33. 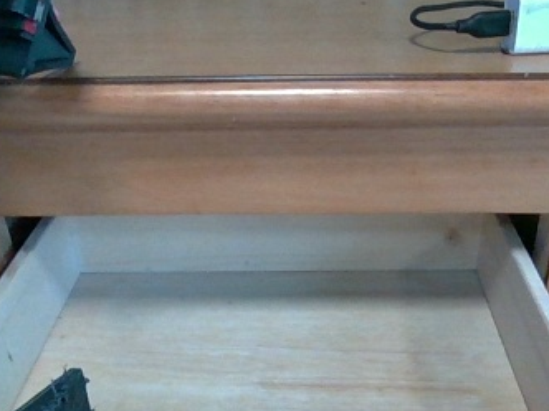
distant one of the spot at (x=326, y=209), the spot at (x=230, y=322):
the spot at (x=230, y=322)
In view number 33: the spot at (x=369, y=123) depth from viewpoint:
0.38 m
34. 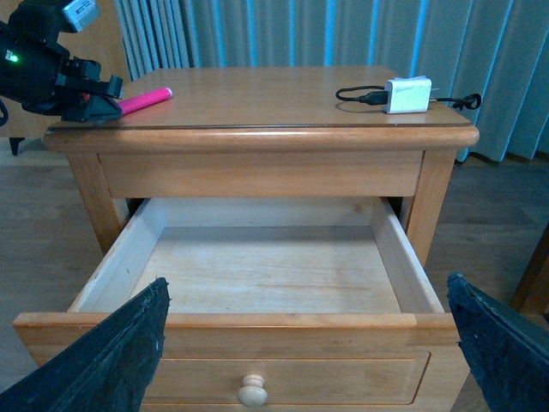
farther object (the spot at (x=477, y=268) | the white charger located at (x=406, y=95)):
the spot at (x=477, y=268)
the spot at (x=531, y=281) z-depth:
0.69 m
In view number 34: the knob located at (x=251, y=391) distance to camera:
0.28 m
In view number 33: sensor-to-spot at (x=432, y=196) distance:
0.41 m
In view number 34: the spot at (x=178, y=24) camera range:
1.21 m
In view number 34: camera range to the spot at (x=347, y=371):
0.29 m
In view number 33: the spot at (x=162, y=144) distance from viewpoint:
0.40 m
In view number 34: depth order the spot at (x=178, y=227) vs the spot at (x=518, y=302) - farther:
the spot at (x=518, y=302)
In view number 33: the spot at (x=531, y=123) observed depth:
0.38 m
